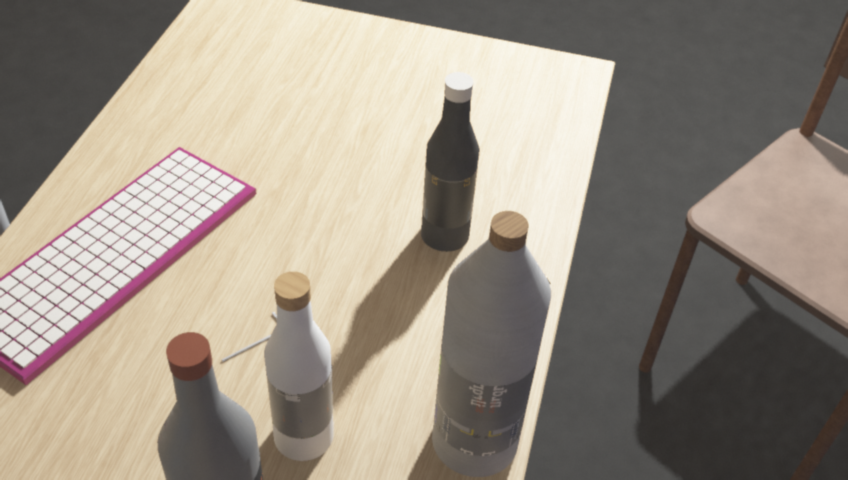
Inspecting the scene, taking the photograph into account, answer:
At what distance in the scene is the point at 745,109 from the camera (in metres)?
2.754

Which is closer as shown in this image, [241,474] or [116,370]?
[241,474]

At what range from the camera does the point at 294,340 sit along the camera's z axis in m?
0.831

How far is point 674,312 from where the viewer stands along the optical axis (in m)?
2.218

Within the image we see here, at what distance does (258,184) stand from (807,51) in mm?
2297

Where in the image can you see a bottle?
(298, 373)

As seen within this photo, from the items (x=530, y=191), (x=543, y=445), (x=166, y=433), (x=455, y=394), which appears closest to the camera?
(x=166, y=433)

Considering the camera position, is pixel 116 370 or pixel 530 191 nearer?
pixel 116 370

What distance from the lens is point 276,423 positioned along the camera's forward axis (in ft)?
3.014

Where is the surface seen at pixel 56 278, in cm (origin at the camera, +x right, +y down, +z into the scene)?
(-41.0, 4.3, 107.3)

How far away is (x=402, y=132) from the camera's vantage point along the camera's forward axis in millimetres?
1301

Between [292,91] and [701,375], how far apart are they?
119.8 cm

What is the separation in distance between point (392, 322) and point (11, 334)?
1.330 ft

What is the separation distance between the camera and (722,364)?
6.958 feet

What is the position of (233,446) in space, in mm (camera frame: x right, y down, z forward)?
(-144, 156, 725)

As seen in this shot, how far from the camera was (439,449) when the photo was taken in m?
0.949

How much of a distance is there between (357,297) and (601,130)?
1701 millimetres

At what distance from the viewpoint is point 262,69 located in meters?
1.382
